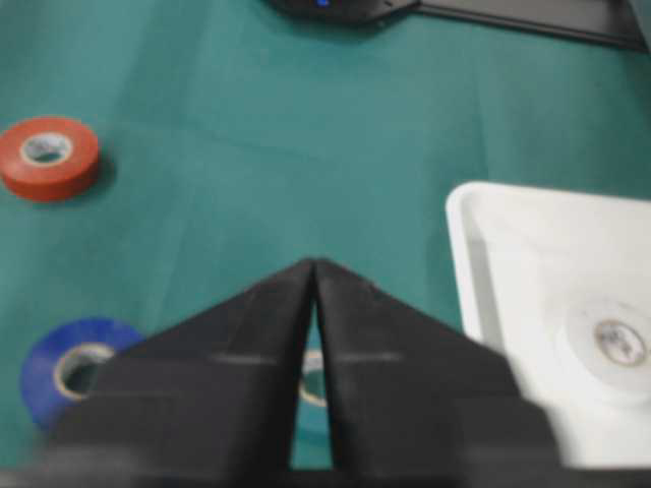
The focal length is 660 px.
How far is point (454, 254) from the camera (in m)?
0.45
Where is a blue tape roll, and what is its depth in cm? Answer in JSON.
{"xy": [86, 338], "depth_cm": 39.0}
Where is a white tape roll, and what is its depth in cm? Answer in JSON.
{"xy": [604, 334], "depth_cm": 45.6}
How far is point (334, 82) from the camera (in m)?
0.61
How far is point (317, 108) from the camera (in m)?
0.58
